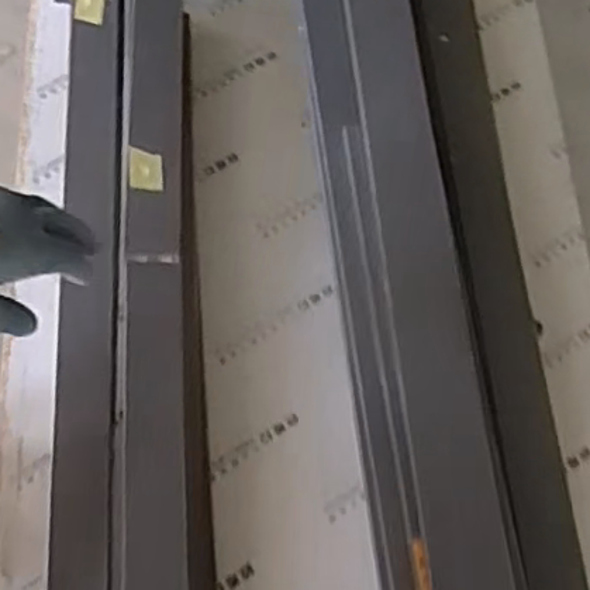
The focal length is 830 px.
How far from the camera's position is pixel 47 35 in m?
0.94

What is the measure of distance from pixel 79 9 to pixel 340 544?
611 millimetres

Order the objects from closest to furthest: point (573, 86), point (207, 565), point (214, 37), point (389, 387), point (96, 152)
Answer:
point (389, 387), point (207, 565), point (96, 152), point (214, 37), point (573, 86)

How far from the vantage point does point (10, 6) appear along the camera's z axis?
165.6 cm

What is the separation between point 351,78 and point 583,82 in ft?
3.54

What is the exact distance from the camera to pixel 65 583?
710mm

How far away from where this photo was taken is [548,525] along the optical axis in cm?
72.9

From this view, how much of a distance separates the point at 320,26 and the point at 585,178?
136.8cm

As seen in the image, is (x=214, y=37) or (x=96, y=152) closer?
(x=96, y=152)

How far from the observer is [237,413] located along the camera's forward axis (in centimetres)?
80.0

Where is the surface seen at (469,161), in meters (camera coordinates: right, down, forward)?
(0.187, -0.143, 0.870)

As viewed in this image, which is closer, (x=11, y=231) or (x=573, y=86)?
(x=11, y=231)

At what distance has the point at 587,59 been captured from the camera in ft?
5.45

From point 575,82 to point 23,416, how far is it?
1.33 meters

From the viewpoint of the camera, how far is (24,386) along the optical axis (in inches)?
31.99

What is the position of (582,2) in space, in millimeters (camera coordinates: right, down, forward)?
(594, -606, 1660)

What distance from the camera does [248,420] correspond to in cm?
79.8

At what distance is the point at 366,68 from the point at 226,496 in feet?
1.39

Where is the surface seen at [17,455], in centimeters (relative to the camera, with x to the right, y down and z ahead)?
(-25.9, 15.0, 79.4)

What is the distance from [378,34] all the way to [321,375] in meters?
0.33

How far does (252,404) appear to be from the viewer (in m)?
0.80

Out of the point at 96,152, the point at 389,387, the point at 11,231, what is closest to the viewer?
the point at 11,231

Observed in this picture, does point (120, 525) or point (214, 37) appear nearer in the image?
point (120, 525)
